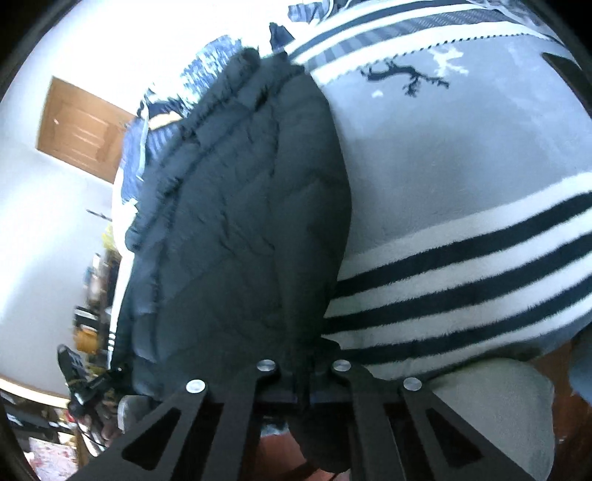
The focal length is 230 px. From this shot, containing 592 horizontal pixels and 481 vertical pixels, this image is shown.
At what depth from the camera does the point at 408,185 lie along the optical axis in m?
0.14

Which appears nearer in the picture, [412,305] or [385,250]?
[412,305]

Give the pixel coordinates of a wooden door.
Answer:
(81, 125)

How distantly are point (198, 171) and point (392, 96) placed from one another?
0.27 meters

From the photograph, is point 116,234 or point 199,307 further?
point 116,234

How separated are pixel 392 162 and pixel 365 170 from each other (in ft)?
0.08

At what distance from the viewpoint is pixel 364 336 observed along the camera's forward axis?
0.13 m

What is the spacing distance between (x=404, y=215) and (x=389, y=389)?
4.41 inches

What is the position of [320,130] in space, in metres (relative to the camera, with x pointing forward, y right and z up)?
(0.179, 0.018, 0.116)

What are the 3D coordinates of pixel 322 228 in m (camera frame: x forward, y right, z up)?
(0.141, 0.014, 0.020)

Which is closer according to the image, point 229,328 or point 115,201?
point 229,328

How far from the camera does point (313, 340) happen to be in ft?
0.38

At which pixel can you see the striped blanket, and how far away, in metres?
[462, 229], 0.114 metres

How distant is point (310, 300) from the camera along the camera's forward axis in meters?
0.13

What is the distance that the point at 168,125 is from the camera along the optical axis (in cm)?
75.3

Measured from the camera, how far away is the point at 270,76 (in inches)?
9.94

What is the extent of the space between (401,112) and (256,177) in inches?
6.14

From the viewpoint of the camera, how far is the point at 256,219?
201mm

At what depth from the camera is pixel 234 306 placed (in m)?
0.18
